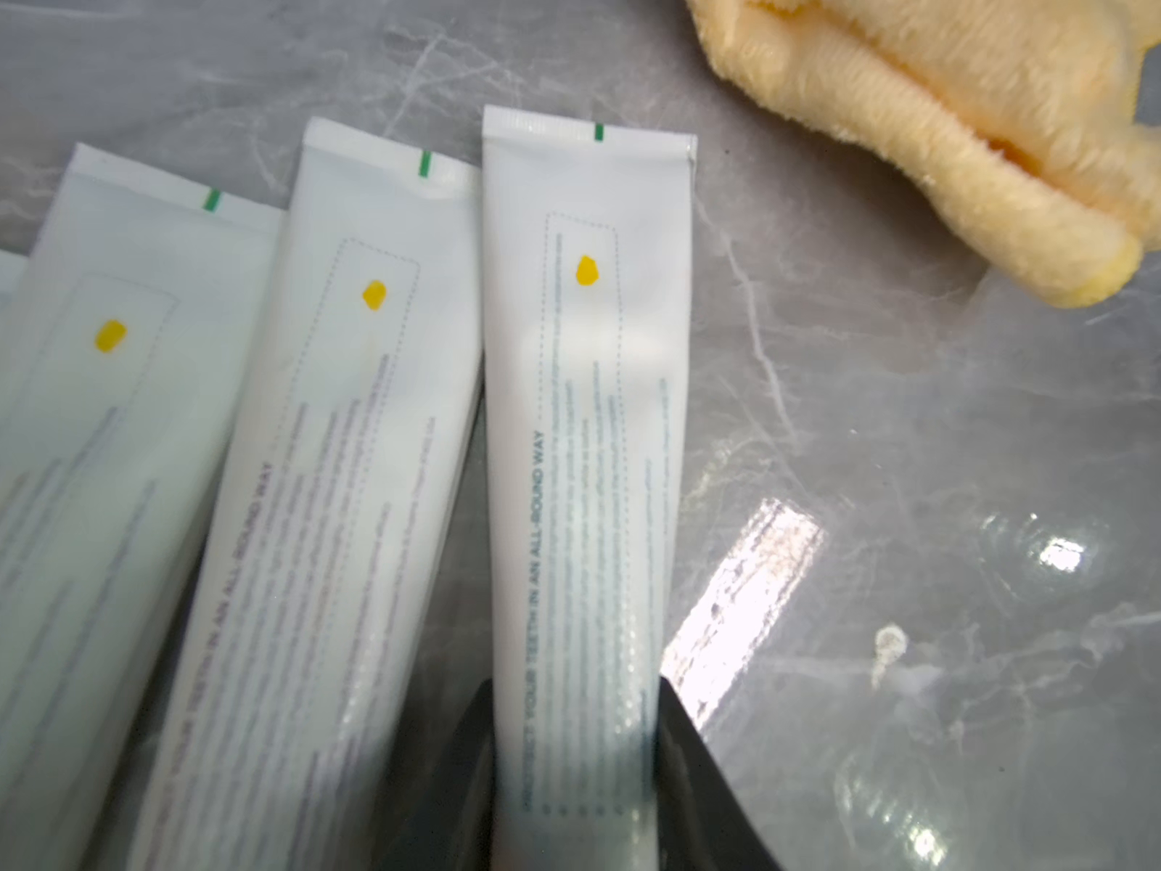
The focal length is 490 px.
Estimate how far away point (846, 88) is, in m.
0.113
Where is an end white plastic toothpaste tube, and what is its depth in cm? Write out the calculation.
Pixel: (586, 454)
Edge pixels: (489, 488), (679, 488)
Size in the image = 679 - 489 = 190 px
Real size ≈ 4.0 cm
Depth = focal length * real size / size in the image = 490 * 4.0 / 190 = 10.3 cm
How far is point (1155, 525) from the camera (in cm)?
13.0
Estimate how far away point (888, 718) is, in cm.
11.1
